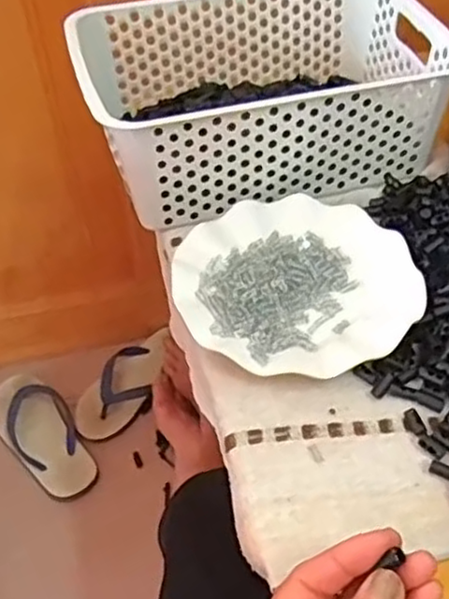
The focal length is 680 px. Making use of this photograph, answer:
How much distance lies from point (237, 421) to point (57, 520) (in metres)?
0.567

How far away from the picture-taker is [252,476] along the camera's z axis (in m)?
0.427

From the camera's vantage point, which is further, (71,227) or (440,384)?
(71,227)

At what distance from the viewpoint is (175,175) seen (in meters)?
0.547

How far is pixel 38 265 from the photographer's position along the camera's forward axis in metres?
1.008

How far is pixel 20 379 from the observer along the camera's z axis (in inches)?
42.33

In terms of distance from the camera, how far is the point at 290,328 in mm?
500

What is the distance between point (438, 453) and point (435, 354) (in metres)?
0.074

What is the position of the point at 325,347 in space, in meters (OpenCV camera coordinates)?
(0.073, 0.035, 0.486)

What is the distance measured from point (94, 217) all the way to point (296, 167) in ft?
1.541

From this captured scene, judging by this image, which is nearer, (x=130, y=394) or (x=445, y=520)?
(x=445, y=520)

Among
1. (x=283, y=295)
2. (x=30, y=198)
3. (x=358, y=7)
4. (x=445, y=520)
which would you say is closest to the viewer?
(x=445, y=520)

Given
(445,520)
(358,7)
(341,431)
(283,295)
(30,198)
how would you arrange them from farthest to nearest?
1. (30,198)
2. (358,7)
3. (283,295)
4. (341,431)
5. (445,520)

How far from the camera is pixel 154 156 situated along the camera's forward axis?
526 mm

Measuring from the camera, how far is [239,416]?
459mm

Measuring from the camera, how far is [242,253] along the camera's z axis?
55.4 cm

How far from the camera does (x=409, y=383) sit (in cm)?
46.3

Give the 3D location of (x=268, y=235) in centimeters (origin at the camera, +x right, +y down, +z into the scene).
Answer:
(3.7, -5.2, 56.3)

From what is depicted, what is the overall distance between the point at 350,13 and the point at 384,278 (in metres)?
0.316

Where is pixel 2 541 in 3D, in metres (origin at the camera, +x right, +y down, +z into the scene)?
(-0.293, 0.320, 0.898)

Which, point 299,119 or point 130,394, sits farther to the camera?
point 130,394

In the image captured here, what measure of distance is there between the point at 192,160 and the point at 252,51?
8.31 inches

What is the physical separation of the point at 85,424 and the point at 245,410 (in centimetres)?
60.2
